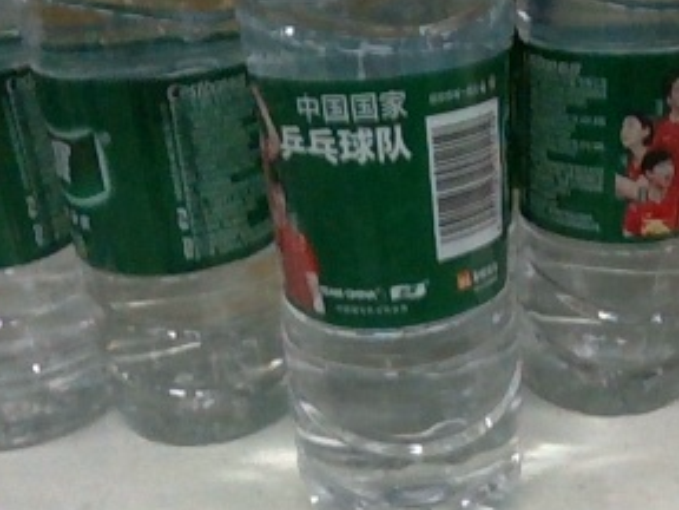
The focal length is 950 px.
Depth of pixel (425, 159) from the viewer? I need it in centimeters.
Roughly 19.7 cm.
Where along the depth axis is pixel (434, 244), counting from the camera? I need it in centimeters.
Its depth is about 20.4 cm.
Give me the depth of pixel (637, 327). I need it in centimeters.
Depth: 28.5 cm.
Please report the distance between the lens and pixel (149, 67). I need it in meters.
That's 0.261 m.
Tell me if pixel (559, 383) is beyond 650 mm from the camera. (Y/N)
N.
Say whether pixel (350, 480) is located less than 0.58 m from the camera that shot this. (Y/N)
Y.
